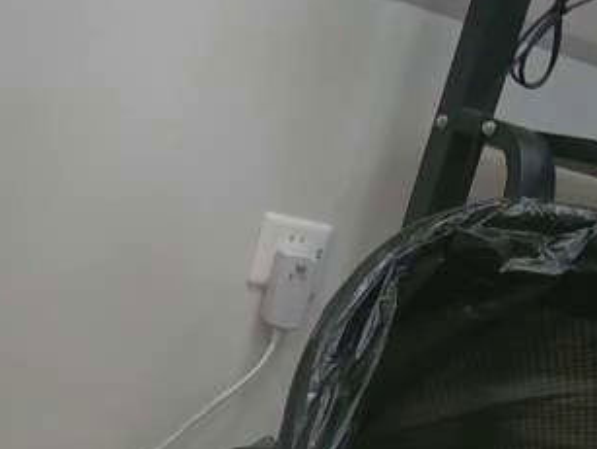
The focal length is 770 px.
* **camera-to-spot at x=349, y=199 distance:** 88.7 cm
* **3D dist the spot at x=127, y=156 to the spot at x=349, y=199:** 25.7 cm
* **measured depth of the spot at x=86, y=310:** 81.1 cm
